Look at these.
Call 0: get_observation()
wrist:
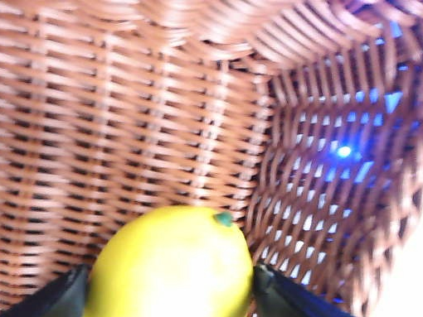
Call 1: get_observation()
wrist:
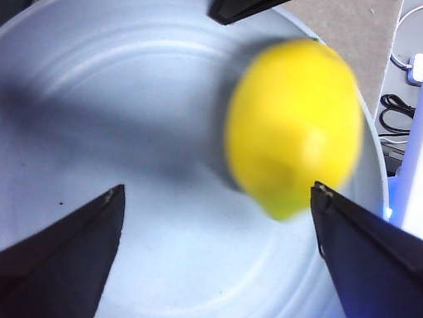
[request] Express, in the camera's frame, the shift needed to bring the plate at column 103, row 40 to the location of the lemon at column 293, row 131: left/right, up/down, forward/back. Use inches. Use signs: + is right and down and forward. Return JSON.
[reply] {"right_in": 3.7, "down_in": 1.8, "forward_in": -0.4}
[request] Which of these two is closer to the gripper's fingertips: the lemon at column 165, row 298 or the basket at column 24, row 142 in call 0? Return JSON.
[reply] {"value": "lemon"}
